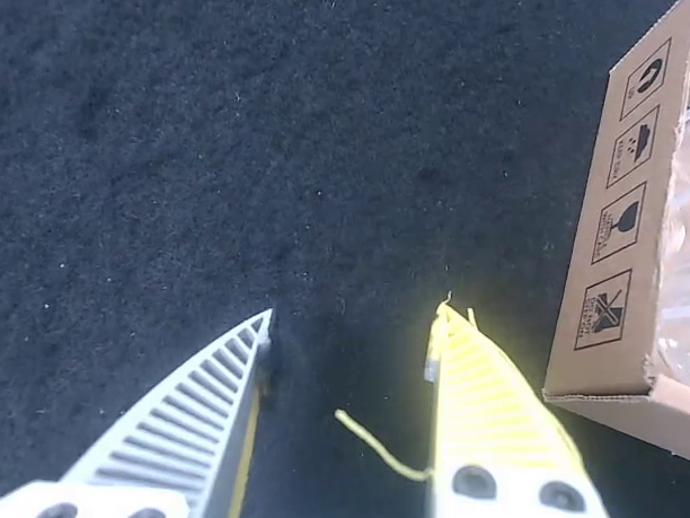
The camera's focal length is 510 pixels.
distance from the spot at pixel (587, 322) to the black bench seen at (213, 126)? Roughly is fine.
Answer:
14 cm
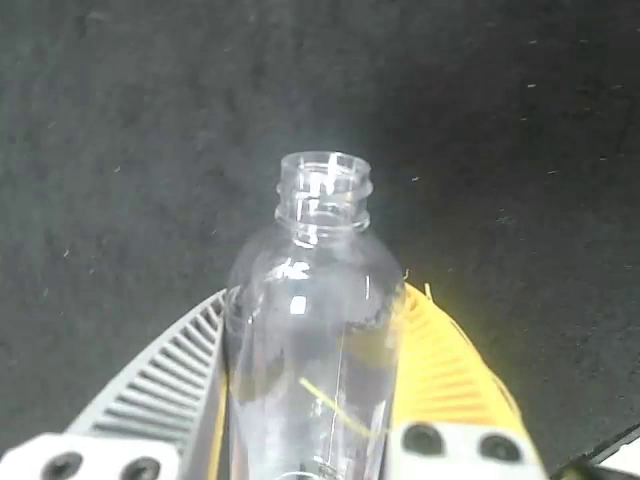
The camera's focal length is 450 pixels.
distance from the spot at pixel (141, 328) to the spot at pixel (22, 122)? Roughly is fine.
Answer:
9 cm
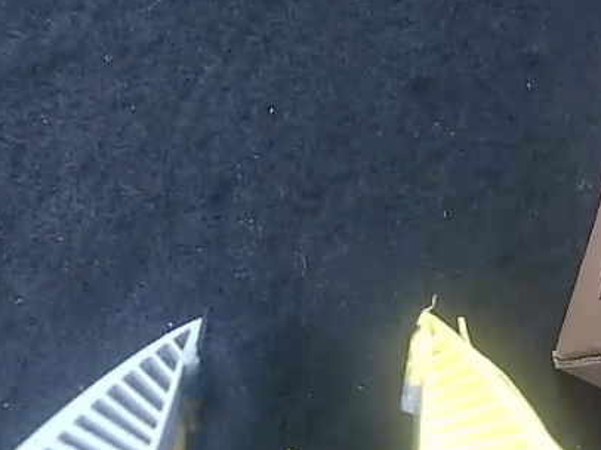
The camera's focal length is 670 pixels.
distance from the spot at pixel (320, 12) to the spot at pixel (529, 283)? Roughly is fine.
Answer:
9 cm
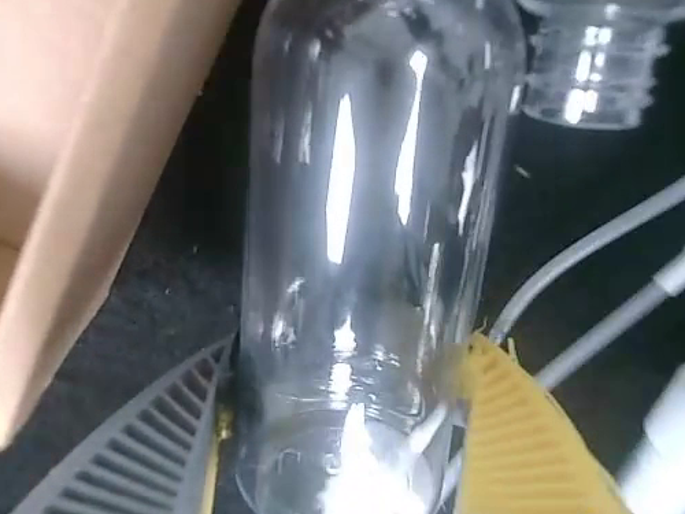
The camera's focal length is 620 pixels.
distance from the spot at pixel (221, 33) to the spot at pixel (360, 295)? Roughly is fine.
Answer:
6 cm
